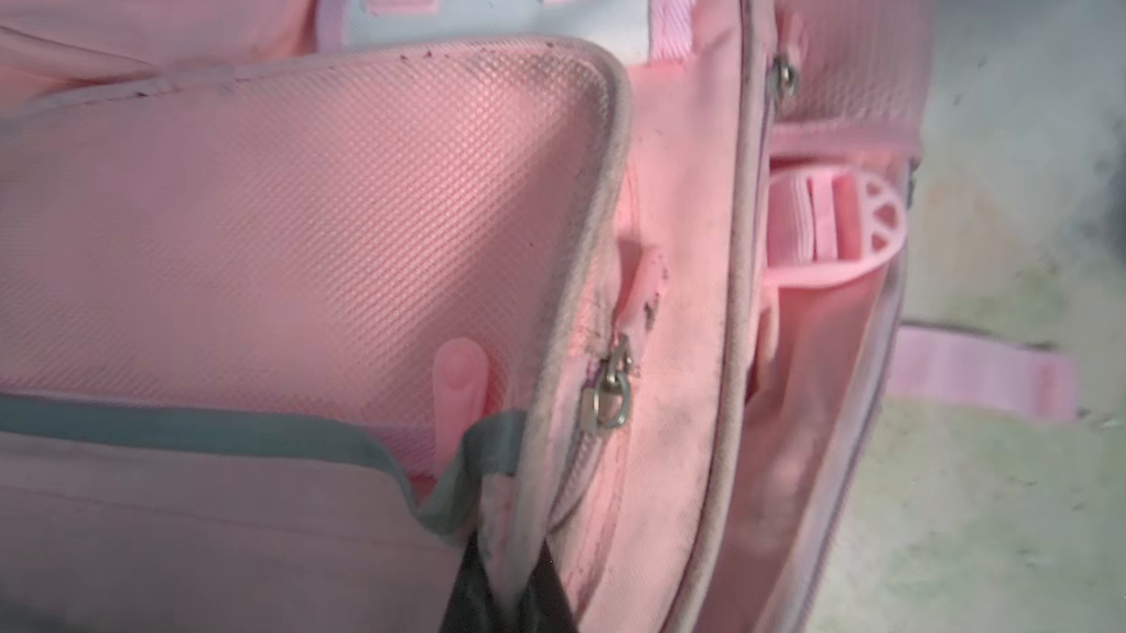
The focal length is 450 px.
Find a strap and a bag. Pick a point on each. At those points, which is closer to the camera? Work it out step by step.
Strap: pixel (948, 366), depth ~ 18.1 cm
Bag: pixel (391, 279), depth ~ 10.5 cm
Comparison: 10.5 < 18.1
Answer: bag
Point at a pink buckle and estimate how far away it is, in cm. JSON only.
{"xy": [836, 211], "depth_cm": 11.1}
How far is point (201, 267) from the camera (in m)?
0.116
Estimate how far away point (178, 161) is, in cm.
12.5
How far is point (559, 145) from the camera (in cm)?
10.2
